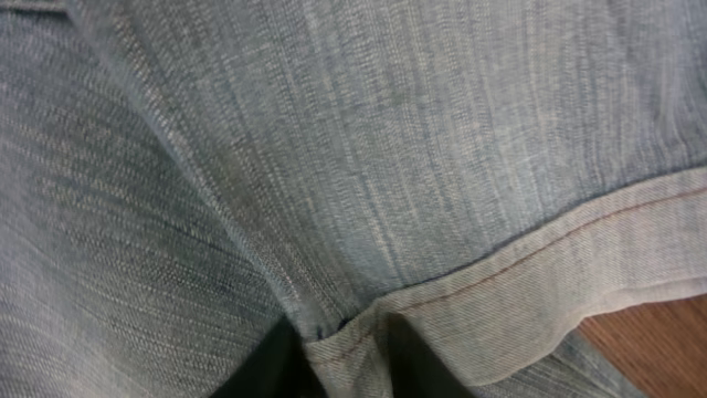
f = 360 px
From the camera, how far is the spot at (111,51)?

2.9 in.

Depth to the spot at (616,90), please.

3.9 in.

Tell me if the spot at (548,56) is beyond 8.2 in from the camera. (yes/no)

No.

Calculate the distance from the spot at (111,51) to the spot at (506,60).

3.6 in.

I need to know: is the spot at (505,359) nearer the camera than the spot at (201,209) is? (yes/no)

No.

Compute the norm of the vector from the spot at (505,359) to the spot at (548,56).

3.5 in.

